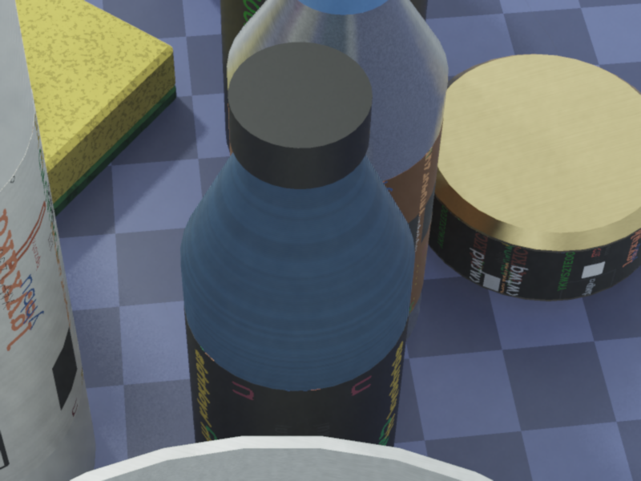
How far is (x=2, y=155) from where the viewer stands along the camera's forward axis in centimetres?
33.5

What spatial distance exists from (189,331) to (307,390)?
0.033 meters

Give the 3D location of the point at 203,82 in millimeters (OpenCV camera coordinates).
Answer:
(-43, -57, 566)

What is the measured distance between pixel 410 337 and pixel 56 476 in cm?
12.6

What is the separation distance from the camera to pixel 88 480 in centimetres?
33.6

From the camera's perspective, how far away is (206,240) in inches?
13.78

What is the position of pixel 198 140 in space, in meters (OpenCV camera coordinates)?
(-0.043, -0.035, 0.549)

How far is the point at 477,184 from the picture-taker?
1.620 feet

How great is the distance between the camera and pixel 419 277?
1.572 ft

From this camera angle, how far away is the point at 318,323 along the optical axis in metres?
0.346

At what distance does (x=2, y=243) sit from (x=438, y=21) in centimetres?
27.8

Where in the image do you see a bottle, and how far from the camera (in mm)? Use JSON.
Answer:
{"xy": [297, 261], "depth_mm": 337}

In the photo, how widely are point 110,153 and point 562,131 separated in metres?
0.154

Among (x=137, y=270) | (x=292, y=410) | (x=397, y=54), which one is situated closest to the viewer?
(x=292, y=410)

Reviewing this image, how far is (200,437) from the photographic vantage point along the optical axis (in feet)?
1.344

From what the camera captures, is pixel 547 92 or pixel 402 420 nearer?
pixel 402 420

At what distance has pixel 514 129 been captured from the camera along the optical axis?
1.669 feet

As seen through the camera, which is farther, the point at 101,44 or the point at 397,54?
the point at 101,44
